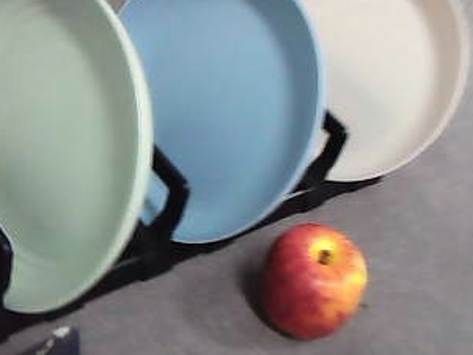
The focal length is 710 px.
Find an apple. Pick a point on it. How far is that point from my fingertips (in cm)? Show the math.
Where the fingertips would meet: pixel (319, 349), depth ≈ 13.3 cm
Apple: pixel (313, 278), depth ≈ 46.3 cm
Ahead = object depth - fingertip depth = 46.3 - 13.3 = 33.0 cm
Right of the fingertips ≈ -0.4 cm
Down from the fingertips ≈ 2.1 cm
Distance = √(ahead² + right² + down²) = √(33.0² + (-0.4)² + 2.1²) = 33.1 cm
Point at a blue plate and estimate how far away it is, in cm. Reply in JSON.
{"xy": [219, 30], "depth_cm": 51.2}
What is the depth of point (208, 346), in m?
0.475
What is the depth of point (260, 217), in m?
0.461
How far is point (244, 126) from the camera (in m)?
0.494
